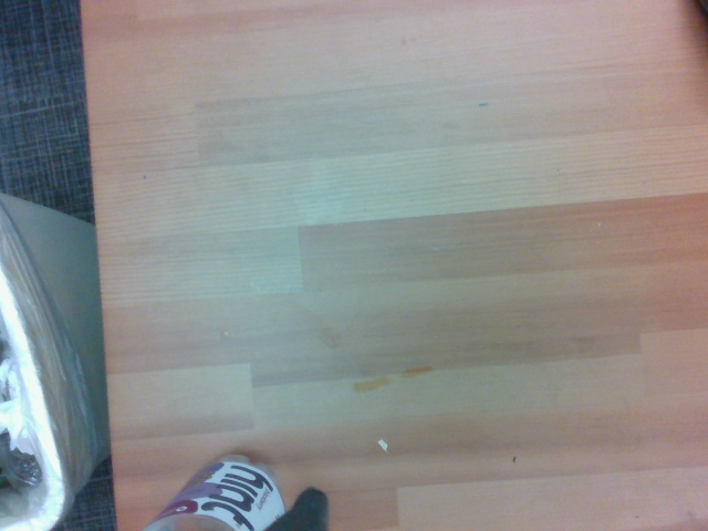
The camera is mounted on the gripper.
[request] How far is the trash bin near x=50, y=365 from where the picture was taken?
[reply] 53.5 centimeters
[request] How far is the point at x=128, y=389 from where the picture was taken?
[reply] 43.9 centimeters
[request] How far is the point at x=122, y=366 from where the picture was taken?
[reply] 43.9 centimeters
